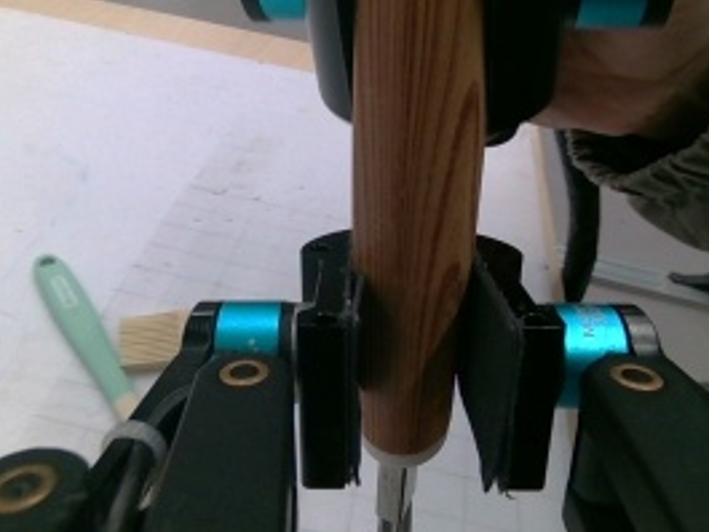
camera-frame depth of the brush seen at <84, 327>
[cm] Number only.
28.0
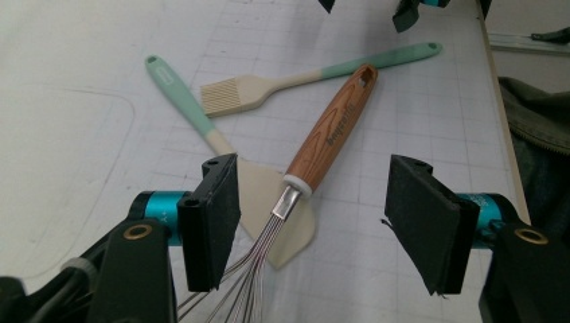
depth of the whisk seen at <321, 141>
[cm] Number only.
18.5
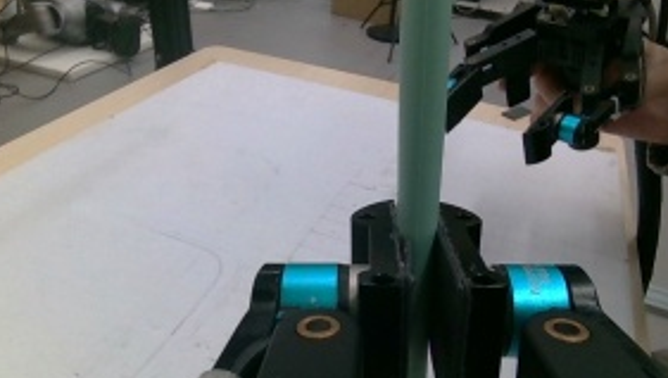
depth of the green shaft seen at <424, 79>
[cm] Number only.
8.6
